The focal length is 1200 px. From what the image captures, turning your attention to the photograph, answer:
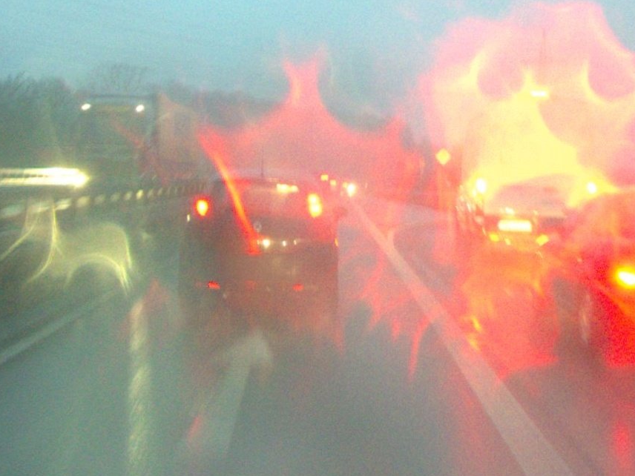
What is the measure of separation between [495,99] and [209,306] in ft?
30.2

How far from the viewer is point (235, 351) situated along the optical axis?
437 inches

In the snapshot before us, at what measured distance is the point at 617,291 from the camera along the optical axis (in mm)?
9064

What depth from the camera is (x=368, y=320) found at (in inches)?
442

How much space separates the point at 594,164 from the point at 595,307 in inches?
403

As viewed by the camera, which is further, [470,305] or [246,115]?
[470,305]

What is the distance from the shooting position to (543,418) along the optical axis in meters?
7.35

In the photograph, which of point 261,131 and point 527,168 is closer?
point 261,131

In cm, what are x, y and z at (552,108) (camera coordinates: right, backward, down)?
(372, -1885, -195)

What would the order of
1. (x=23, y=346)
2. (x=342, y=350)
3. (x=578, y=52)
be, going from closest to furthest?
(x=23, y=346) < (x=342, y=350) < (x=578, y=52)

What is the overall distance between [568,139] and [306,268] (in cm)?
897

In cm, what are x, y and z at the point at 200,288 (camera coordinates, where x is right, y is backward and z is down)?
(-108, -1108, 44)

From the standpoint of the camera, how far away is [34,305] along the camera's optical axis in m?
11.7

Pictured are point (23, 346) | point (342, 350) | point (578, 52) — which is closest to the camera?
point (23, 346)

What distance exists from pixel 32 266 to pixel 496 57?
8705 mm

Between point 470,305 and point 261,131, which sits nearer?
point 261,131

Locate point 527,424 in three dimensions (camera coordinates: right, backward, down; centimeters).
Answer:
(125, -721, 106)

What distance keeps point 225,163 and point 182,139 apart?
0.47m

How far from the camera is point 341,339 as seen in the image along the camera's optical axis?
11.0m

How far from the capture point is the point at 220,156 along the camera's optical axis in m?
11.1

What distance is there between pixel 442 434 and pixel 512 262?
12.4 metres

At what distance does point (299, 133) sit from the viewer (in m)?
11.0

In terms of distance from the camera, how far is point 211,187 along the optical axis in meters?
11.2
